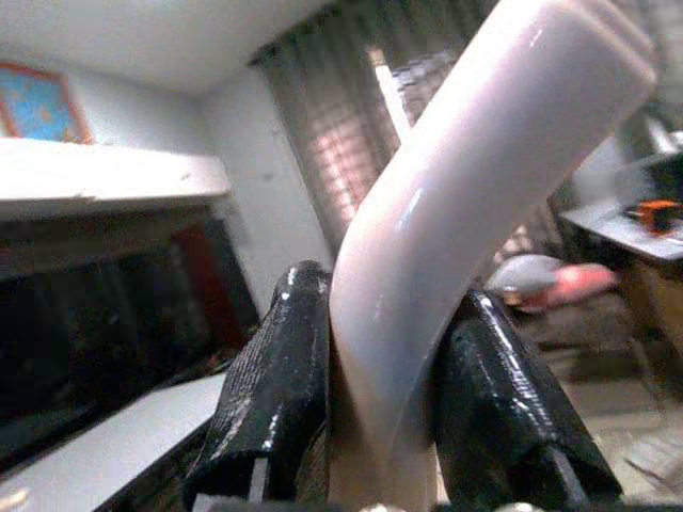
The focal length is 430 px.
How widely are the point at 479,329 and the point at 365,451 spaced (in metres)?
0.028

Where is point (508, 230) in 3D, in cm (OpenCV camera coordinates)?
(2.6, -0.3, 6.8)

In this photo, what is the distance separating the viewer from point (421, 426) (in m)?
0.071

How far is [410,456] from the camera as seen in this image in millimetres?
72

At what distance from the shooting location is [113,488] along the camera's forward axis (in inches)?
34.91

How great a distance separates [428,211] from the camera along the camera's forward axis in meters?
0.064

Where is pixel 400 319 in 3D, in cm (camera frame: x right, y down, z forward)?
(0.9, 1.0, 6.6)

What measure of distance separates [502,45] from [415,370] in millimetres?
50

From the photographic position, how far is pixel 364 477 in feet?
0.239

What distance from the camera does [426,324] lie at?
66mm

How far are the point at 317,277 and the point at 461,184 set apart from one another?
3.0 cm

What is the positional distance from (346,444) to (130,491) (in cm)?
100.6

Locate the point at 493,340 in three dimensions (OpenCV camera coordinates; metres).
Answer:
(0.022, 0.013, 0.064)

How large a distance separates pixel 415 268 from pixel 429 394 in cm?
2.1

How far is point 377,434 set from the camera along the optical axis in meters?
0.070

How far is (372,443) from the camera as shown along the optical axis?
0.070 m

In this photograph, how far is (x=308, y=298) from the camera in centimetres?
7.0
